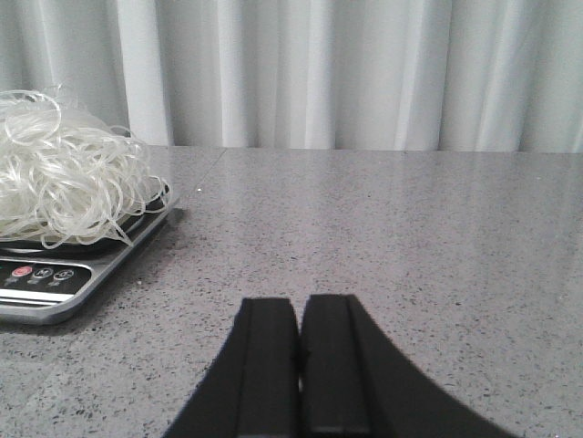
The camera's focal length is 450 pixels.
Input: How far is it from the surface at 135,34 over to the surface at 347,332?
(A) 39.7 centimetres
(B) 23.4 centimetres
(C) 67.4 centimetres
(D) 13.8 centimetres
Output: C
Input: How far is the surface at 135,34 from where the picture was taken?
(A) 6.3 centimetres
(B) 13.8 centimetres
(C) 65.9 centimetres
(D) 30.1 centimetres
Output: C
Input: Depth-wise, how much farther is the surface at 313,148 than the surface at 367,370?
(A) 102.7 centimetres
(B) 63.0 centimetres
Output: B
